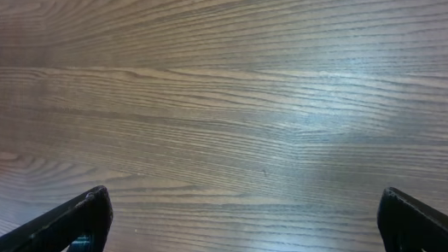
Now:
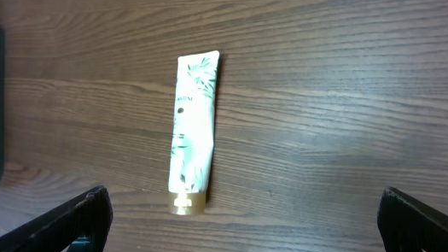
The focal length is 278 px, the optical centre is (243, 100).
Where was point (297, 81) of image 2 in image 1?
[289, 63]
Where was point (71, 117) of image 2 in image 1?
[64, 105]
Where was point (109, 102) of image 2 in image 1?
[103, 88]
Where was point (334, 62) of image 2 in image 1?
[325, 43]
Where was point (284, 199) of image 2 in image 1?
[278, 178]
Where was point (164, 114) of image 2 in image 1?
[158, 99]
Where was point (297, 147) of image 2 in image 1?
[290, 127]
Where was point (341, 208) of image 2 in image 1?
[334, 185]
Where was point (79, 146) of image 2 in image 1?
[73, 133]
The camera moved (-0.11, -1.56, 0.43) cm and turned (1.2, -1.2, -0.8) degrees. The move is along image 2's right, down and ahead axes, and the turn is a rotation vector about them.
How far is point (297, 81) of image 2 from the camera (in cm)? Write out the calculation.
In image 1: (289, 63)
Lens distortion: small
Without the rotation = (289, 63) rotated by (-1.2, 1.2, 0.8) degrees = (295, 69)
Shift in y = 69 - 81 = -12 px
Pixels from centre = 69 - 100 = -31 px
Depth = (focal length · move down - pixels from centre · move ahead) / shift = (278 · (-1.56) - (-31) · 0.43) / (-12) = (-433.68 - (-13.33)) / (-12) = -420.35 / (-12) = 35.0 cm
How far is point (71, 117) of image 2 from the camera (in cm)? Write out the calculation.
In image 1: (64, 105)
Lens distortion: small
Without the rotation = (64, 105) rotated by (-1.2, 1.2, 0.8) degrees = (72, 108)
Shift in y = 108 - 117 = -9 px, too small to triangulate
Estimated depth ≈ 47.8 cm
